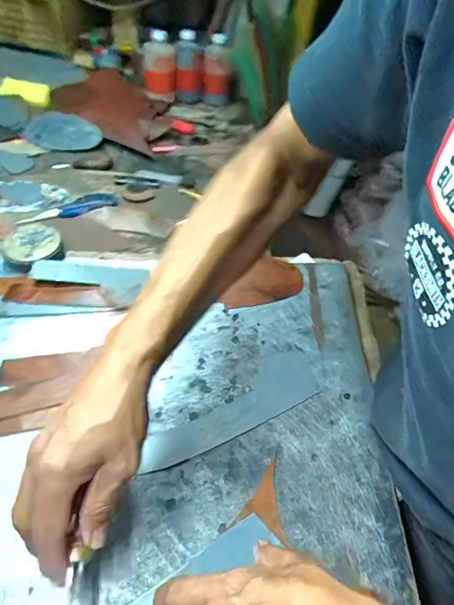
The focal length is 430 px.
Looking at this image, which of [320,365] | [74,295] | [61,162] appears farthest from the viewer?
[61,162]

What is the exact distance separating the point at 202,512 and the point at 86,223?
46.0 cm

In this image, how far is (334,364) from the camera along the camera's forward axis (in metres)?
0.476

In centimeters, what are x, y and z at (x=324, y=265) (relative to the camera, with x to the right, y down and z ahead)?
(13.1, -5.0, 57.9)

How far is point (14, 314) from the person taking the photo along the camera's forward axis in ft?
1.666

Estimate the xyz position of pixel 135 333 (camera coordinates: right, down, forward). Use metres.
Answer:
(-0.066, 0.023, 0.309)

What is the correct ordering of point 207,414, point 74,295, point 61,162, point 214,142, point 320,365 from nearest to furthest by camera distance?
point 207,414 → point 320,365 → point 74,295 → point 61,162 → point 214,142

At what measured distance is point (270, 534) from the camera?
353 mm

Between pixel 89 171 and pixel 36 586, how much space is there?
672 mm

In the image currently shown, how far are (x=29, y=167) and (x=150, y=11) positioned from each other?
0.739m

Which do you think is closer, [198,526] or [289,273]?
[198,526]

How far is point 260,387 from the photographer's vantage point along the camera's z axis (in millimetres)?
456

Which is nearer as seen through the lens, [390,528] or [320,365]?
[390,528]

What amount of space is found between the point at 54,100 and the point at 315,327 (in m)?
0.912

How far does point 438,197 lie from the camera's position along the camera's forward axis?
0.712ft

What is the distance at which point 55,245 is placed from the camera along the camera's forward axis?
561 millimetres

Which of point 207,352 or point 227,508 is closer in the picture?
point 227,508

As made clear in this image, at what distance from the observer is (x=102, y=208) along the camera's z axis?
66.7 centimetres

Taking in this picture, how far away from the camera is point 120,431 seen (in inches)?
11.24

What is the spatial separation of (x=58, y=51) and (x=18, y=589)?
1160 millimetres

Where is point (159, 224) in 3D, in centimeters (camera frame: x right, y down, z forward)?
(-10.8, -12.5, 68.6)

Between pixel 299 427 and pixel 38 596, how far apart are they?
255 millimetres

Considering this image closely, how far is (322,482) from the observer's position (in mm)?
389
